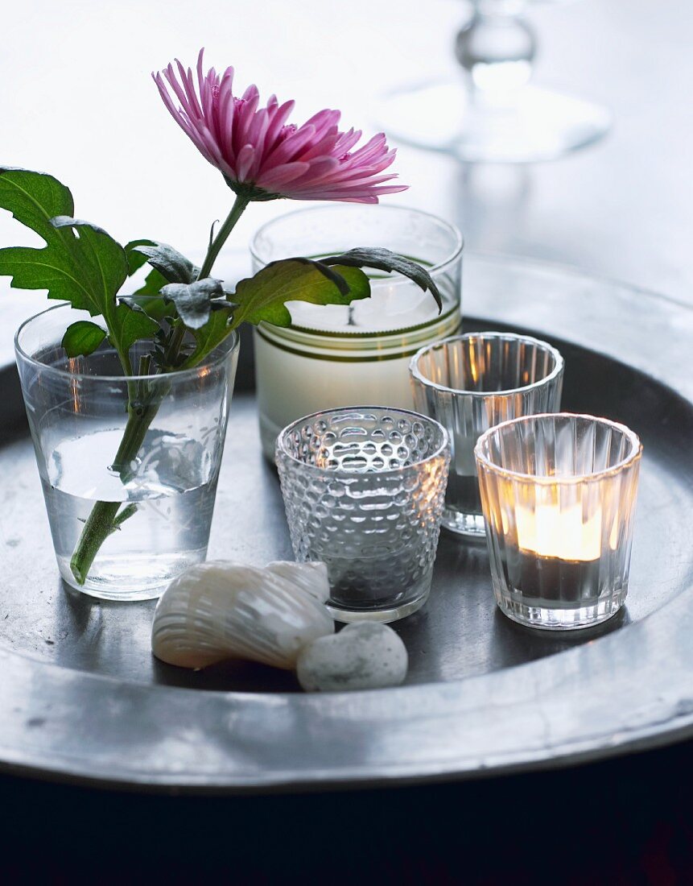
Query: Planning a pinch grasp on the fluted glass votive holder at <558, 515>: how wide is it? Tell me briefly.
Result: Maybe 0.05m.
Query: Edge to edge, how wide is the candle in glass holder at <357, 328>? Answer in a sentence.
Result: It measures about 0.07m.
Query: narrower than 0.03m, the clear drinking glass at <132, 486>?
Result: No.
Query: Along whichever side is longest, how long is the clear drinking glass at <132, 486>? Tell me briefly.
Result: About 0.10m, I think.
Query: Judging by the image, how wide do you think the bubble textured glass at <366, 504> is? Tell me briefly.
Result: Something like 0.05m.
Query: Figure out the length of the candle in glass holder at <357, 328>. Answer in a sentence.
Result: It's 0.11m long.
Query: How big is the fluted glass votive holder at <558, 515> along its longest side? Tell me briefly.
Result: Looks like 0.07m.
Query: Which is bigger, really: the white pebble at <353, 659> or the white seashell at <241, 613>? Answer in a sentence.
Result: bigger is the white seashell
